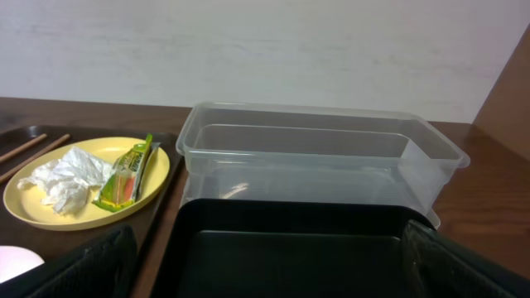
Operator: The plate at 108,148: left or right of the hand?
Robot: left
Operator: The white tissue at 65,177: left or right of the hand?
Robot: left
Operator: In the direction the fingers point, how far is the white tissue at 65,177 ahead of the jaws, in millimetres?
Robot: 207 mm
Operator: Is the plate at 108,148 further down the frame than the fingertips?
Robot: no
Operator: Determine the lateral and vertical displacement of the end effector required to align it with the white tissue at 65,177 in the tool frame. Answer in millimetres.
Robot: left by 242 mm; down by 96 mm
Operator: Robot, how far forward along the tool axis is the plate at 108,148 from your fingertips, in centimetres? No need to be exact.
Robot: 30 cm
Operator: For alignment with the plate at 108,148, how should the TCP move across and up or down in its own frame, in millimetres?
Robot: left by 241 mm; down by 101 mm
